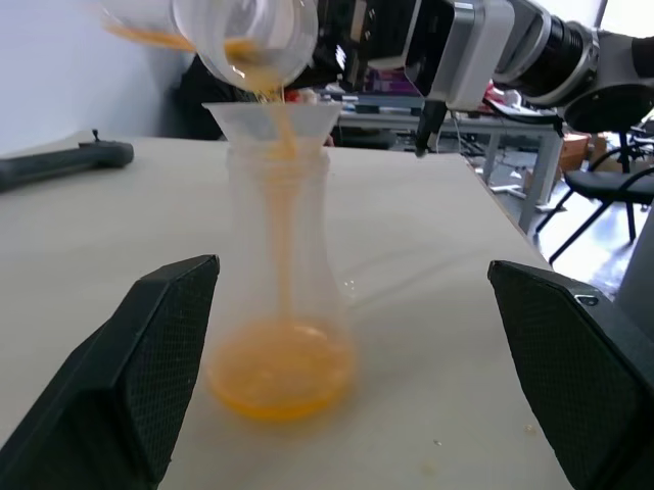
Input: Find the distance between the spot at 393,38 and the spot at 171,435. (in centimeters) Answer in JSON.
Output: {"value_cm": 19.5}
Input: what depth is the spot at 295,35 at
(in centimeters) Answer in JSON.
Output: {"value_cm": 16.7}
Input: Not the pixel distance, the real one: how far is the spot at 168,433 from the spot at 387,305? (in centimeters) Answer in JSON.
Output: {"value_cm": 23.9}
